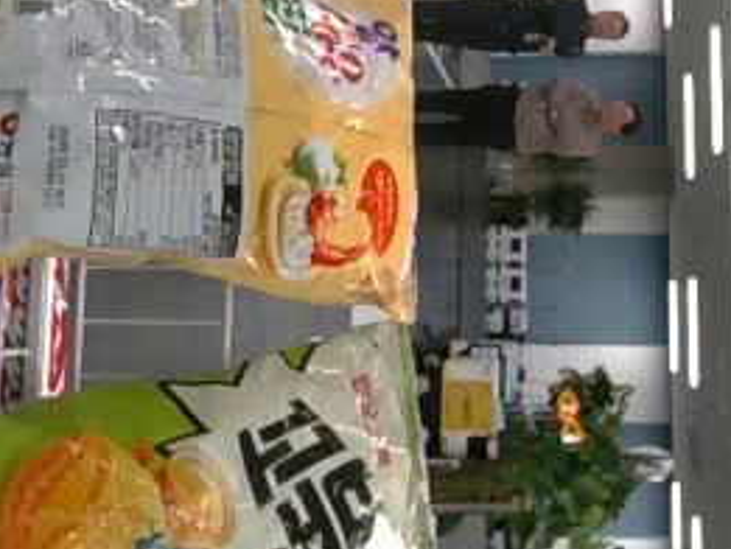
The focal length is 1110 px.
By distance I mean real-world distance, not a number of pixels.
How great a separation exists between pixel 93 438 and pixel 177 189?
11.5cm

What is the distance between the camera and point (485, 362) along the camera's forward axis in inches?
316.92

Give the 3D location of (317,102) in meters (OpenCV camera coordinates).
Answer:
(-0.021, -0.078, 0.495)

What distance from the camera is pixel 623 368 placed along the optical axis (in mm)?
7883

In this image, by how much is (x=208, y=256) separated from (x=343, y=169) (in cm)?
7.8

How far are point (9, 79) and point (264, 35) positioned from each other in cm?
11.2

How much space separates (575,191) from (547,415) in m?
1.614

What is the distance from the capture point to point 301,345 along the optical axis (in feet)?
1.784

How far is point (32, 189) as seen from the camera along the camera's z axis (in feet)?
1.392

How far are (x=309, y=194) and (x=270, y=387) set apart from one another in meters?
0.095

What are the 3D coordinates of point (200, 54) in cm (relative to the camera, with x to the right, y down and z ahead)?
(-7.0, -9.4, 46.6)

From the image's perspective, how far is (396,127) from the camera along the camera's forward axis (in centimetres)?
52.6

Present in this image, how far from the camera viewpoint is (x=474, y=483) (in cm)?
804.6

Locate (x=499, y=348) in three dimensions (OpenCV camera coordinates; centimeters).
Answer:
(97.2, 52.0, 804.8)

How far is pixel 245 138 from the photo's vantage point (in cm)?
47.1

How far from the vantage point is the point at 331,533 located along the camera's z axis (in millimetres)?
510

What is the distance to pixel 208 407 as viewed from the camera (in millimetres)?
505
